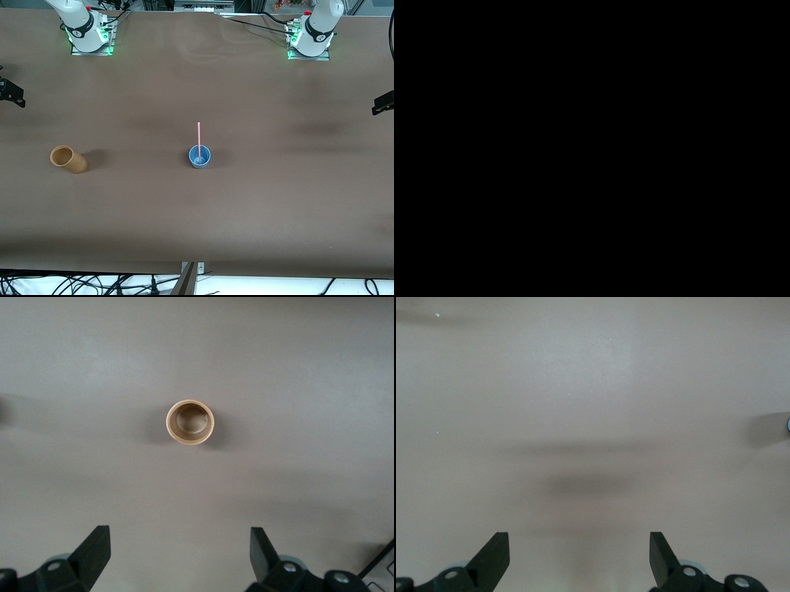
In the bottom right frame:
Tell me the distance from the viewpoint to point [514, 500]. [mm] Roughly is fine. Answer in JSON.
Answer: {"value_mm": 587}
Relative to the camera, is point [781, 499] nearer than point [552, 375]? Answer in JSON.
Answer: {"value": false}
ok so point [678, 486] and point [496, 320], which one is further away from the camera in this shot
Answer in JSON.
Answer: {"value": "point [678, 486]"}
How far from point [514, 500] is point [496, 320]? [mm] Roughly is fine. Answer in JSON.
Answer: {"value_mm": 406}
